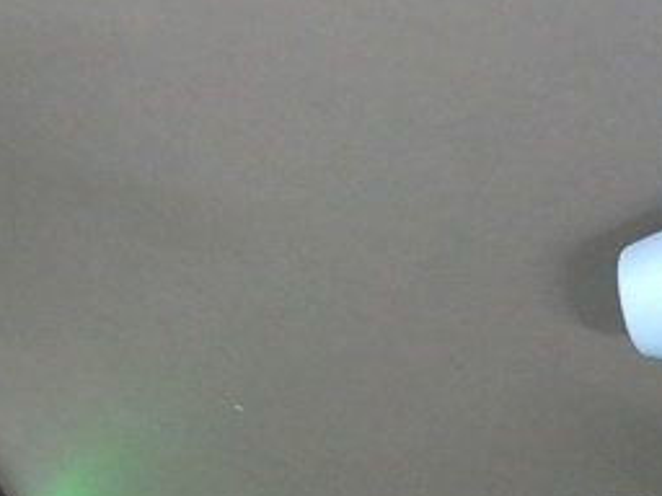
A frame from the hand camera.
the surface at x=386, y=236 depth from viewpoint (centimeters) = 53.5
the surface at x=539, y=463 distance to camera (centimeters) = 55.2
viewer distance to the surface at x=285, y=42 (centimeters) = 51.6
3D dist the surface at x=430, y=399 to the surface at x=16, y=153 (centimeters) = 27.7
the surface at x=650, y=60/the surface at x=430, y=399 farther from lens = surface at x=430, y=399
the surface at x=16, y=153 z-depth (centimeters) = 58.9
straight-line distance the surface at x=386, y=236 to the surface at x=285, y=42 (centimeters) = 11.5
